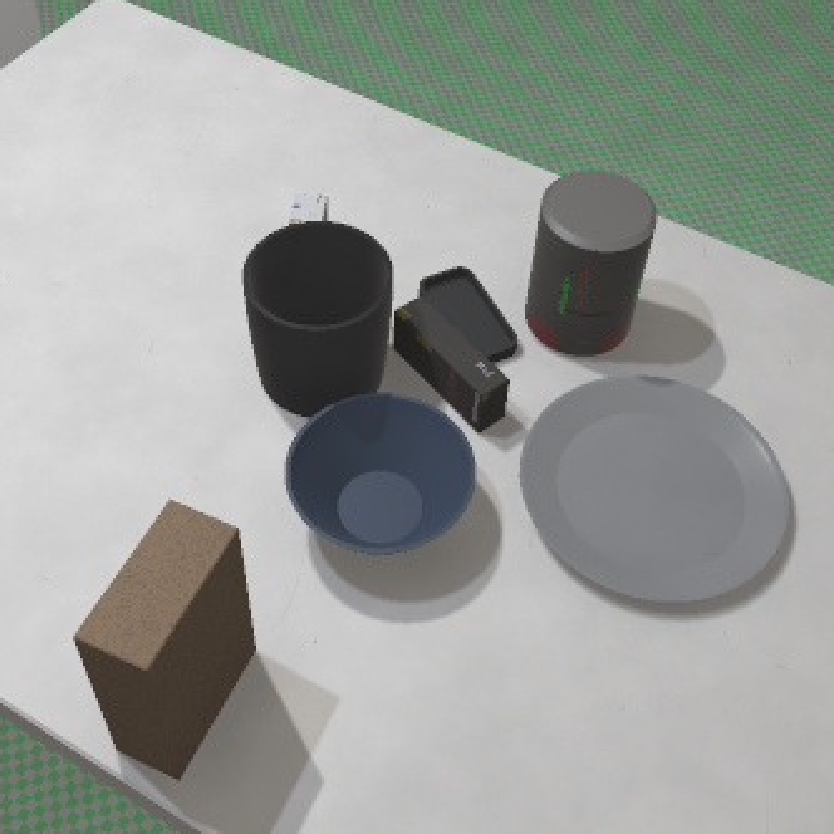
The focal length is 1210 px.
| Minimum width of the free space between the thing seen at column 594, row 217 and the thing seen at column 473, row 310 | 13 mm |
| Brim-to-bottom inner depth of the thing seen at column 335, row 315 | 87 mm |
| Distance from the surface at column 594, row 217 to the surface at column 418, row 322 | 132 mm |
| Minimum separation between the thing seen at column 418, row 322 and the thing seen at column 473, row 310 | 7 mm |
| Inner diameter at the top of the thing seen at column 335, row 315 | 85 mm |
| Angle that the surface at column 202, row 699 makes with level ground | 90° |
